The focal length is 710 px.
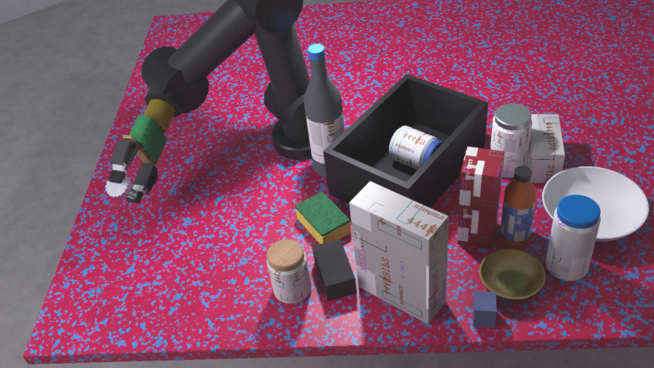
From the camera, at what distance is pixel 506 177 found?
1.461m

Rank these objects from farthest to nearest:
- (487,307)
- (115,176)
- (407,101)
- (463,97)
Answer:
(407,101)
(463,97)
(115,176)
(487,307)

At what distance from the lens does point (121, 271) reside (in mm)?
1387

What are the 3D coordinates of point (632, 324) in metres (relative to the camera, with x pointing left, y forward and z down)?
(-0.513, 1.192, 0.236)

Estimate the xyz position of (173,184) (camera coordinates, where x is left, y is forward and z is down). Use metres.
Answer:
(0.337, 1.554, 0.001)

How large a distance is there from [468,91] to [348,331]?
28.45 inches

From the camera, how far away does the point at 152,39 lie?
6.550 ft

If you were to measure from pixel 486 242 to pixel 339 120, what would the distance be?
37.6 cm

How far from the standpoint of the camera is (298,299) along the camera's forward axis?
128.0 centimetres

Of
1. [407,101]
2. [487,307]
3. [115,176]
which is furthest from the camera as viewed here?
[407,101]

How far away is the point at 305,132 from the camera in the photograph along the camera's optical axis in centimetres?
152.3

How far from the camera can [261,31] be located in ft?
4.449

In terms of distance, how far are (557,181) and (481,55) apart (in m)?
0.505

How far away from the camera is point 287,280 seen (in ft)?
4.060

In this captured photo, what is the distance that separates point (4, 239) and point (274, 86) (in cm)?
154.3

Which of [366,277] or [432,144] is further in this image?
[432,144]

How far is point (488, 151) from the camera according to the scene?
1256 mm

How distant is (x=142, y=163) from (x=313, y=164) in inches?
14.09

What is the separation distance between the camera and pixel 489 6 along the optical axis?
76.87 inches

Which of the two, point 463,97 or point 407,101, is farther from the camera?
point 407,101

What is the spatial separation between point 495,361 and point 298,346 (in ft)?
3.141

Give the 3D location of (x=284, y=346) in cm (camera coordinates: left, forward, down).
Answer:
(7.4, 122.7, 28.1)
